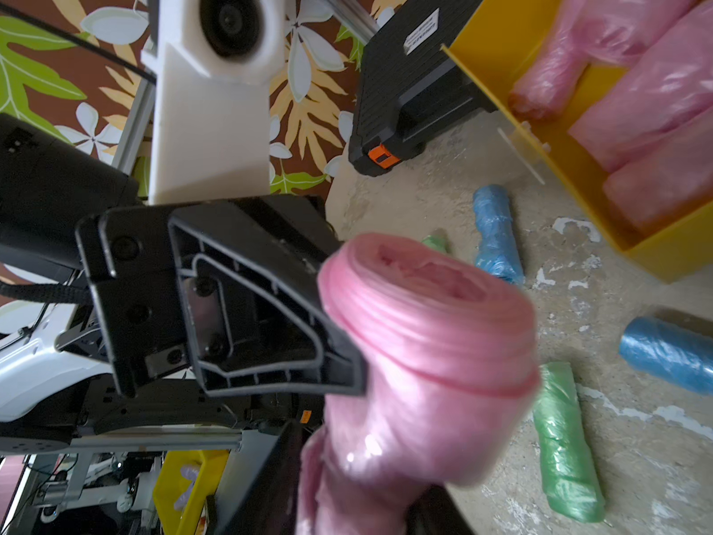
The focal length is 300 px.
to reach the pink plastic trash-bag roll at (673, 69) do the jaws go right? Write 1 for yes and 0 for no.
1
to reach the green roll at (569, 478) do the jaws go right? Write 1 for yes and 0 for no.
1
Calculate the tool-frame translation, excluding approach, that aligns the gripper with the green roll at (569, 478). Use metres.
right by 0.175 m, down by 0.154 m
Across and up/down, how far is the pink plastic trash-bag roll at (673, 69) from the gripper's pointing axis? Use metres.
right by 0.145 m, up by 0.101 m
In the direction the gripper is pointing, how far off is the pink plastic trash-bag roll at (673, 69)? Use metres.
0.094 m
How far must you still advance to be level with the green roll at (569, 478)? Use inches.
3.1 in
